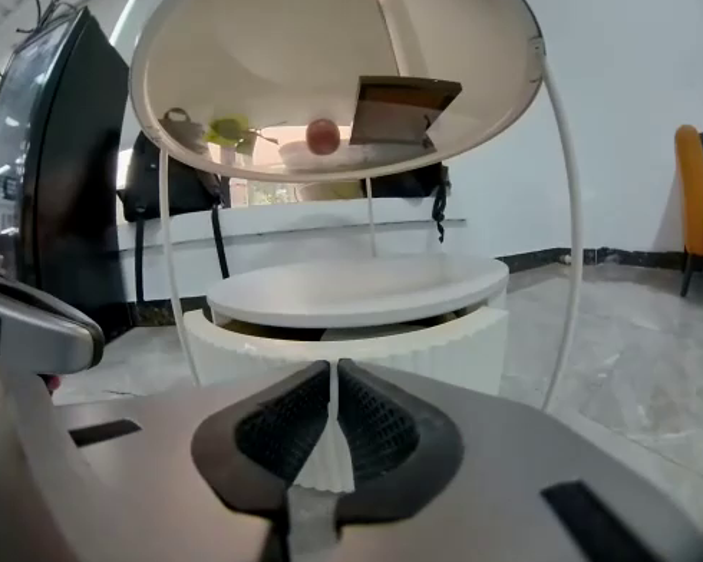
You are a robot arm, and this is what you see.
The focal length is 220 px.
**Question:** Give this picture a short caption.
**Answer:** Gripper facing a round white side table

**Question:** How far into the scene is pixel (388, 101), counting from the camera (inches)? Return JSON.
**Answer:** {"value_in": 10.2}

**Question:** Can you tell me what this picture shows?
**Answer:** Your black-fingered gripper points at a white two-tier table with a ribbed lower drum, while a round reddish item and a brown box can be seen through its clear upper top.

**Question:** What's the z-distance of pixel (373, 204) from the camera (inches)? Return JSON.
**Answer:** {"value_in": 31.3}

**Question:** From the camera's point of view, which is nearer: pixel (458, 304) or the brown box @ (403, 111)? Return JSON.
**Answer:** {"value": "pixel (458, 304)"}

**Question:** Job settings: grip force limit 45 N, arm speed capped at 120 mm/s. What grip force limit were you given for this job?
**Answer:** 45 N

